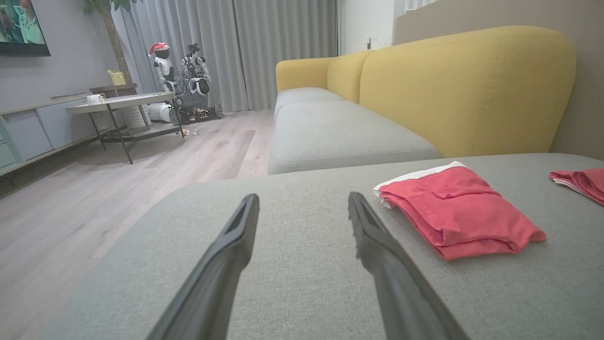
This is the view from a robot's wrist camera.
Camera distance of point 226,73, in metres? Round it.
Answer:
~3.45 metres
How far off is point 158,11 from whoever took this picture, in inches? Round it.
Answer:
~120 inches
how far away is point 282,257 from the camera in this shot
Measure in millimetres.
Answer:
~289 millimetres
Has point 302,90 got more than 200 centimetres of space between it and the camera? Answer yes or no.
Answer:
yes
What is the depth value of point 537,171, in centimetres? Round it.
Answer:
~45 centimetres
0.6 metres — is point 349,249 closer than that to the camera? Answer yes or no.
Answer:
yes
